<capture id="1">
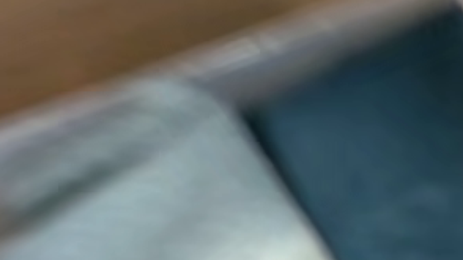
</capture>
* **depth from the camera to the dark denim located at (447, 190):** 279 mm
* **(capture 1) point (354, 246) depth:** 266 mm
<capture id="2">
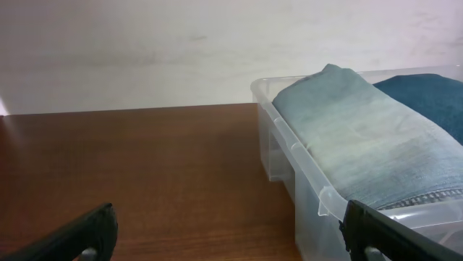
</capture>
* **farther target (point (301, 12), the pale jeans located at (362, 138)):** Point (301, 12)
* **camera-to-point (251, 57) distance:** 585 mm
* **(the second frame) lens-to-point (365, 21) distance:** 559 mm
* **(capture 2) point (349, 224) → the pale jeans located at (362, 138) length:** 181 mm
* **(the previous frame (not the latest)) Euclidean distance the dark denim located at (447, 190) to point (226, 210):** 129 mm
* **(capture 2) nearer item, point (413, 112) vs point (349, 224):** Point (349, 224)
